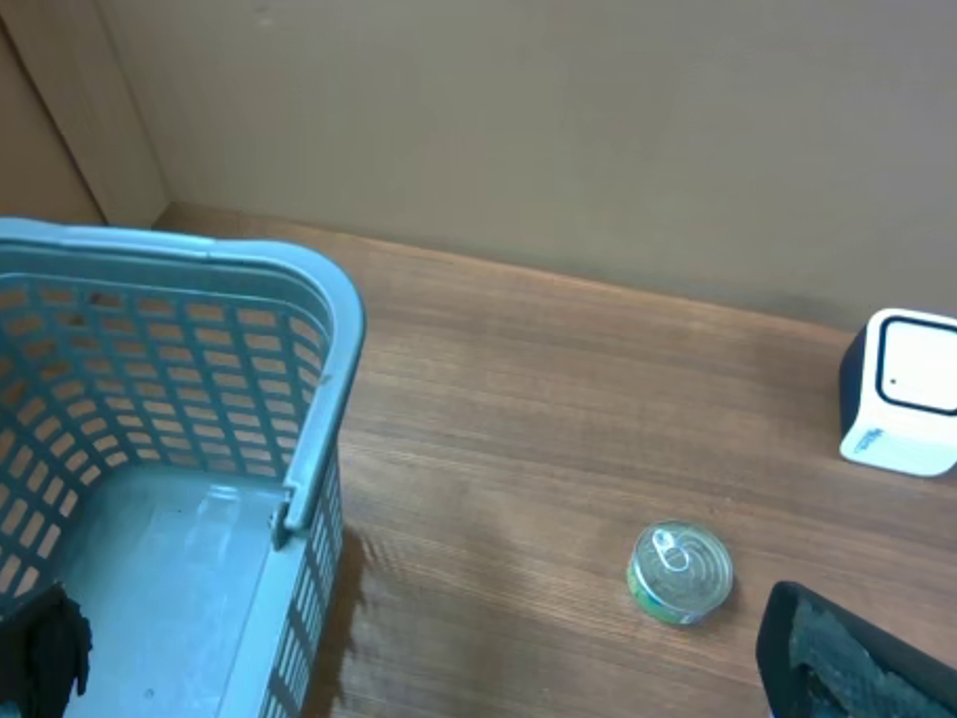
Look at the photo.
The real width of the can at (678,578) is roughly 7.6cm.
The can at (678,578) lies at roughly 52.5cm from the camera.
